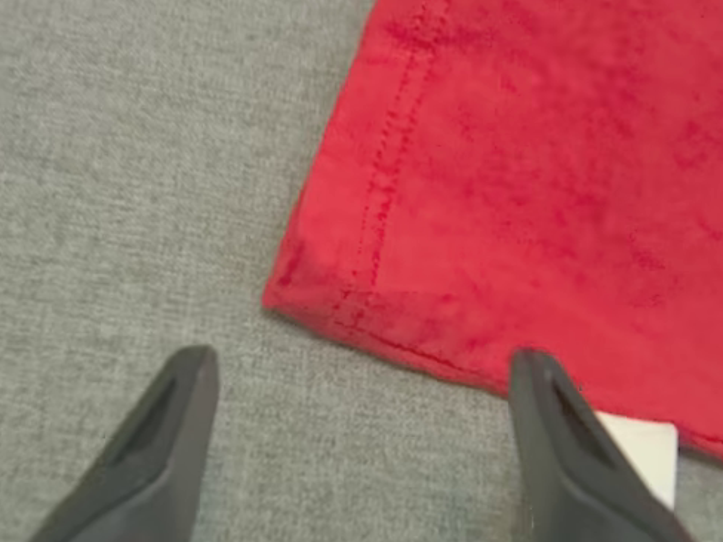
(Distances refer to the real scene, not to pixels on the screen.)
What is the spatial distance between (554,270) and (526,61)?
4.7 centimetres

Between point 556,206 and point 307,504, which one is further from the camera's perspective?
point 556,206

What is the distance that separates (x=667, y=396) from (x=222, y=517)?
0.305 feet

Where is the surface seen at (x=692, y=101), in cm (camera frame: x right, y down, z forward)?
(7.3, -3.7, 16.4)

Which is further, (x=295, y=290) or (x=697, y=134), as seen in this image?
(x=697, y=134)

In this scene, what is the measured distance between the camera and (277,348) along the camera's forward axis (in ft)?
0.454

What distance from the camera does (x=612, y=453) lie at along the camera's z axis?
0.083m

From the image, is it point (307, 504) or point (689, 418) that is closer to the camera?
point (307, 504)

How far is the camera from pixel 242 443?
12.8cm

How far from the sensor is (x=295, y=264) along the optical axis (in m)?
0.137

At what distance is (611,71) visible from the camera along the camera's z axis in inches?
6.40

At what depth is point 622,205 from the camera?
161mm

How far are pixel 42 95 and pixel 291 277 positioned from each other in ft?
0.225

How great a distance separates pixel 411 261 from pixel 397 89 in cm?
4.1

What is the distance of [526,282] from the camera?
15.3 centimetres

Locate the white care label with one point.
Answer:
[651,455]

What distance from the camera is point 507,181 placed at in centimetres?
15.9

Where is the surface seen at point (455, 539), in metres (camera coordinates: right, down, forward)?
(0.017, 0.050, 0.130)
